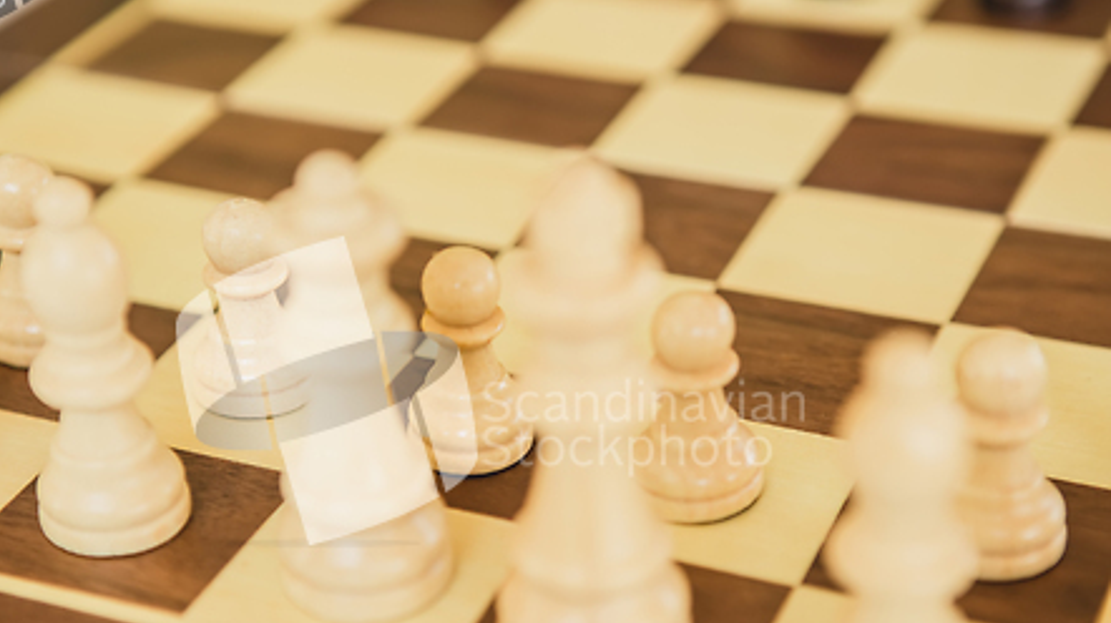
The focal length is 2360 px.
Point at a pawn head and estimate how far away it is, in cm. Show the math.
Location: (695, 332)
Edge pixels: (654, 342), (735, 322)
Size in the image = √((735 − 654)² + (342 − 322)²) = 83 px
Physical size ≈ 1.5 cm
Distance = focal length × physical size ÷ size in the image = 2360 × 1.5 ÷ 83 = 42.7 cm
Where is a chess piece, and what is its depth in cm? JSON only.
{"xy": [579, 486], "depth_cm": 39.9}
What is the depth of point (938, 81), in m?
0.64
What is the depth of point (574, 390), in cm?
38.5
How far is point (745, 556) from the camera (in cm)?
44.2
